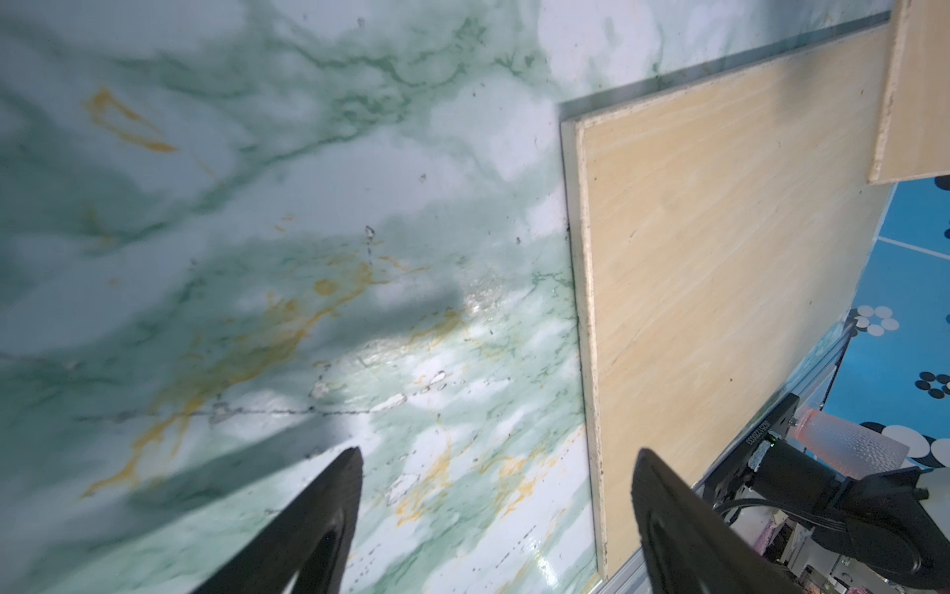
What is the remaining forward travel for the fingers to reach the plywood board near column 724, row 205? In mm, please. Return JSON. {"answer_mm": 114}
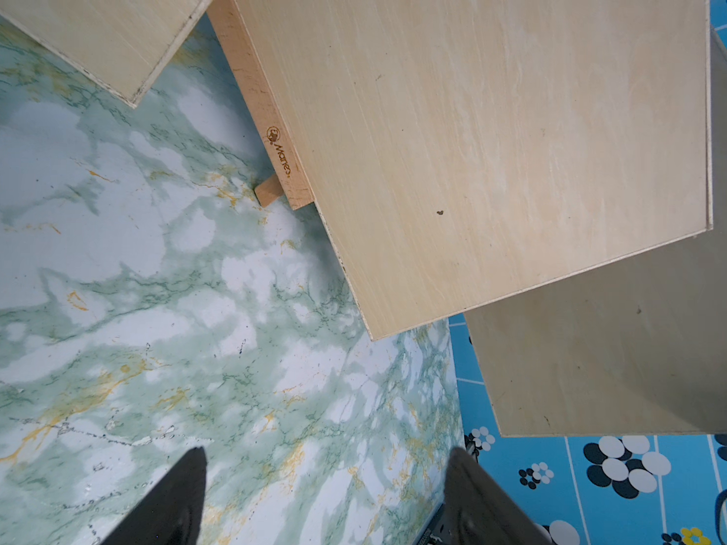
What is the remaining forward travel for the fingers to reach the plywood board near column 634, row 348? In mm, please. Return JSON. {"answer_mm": 197}
